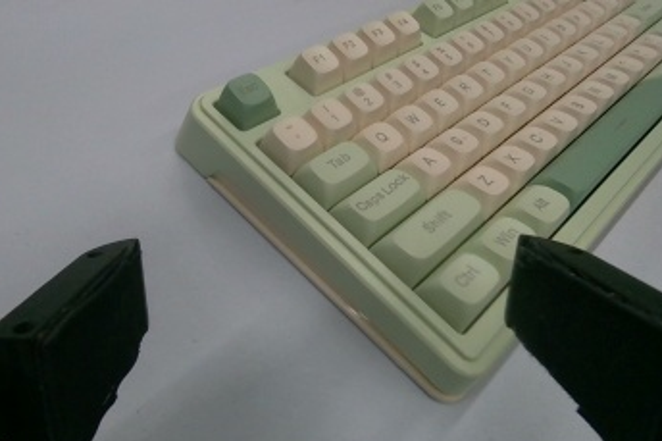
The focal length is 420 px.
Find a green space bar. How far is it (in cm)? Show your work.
Pixel: (578, 168)
Opposite edges: (596, 122), (626, 152)
Apparent span = sqrt((626 - 596)**2 + (152 - 122)**2) = 42 px
Real span ~ 1.7 cm
Distance = focal length * real span / apparent span = 420 * 1.7 / 42 = 17.0 cm
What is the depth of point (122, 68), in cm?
22.8
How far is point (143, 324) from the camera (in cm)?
9.0
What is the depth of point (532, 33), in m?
0.217
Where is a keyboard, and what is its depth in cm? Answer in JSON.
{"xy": [474, 126], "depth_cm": 16.6}
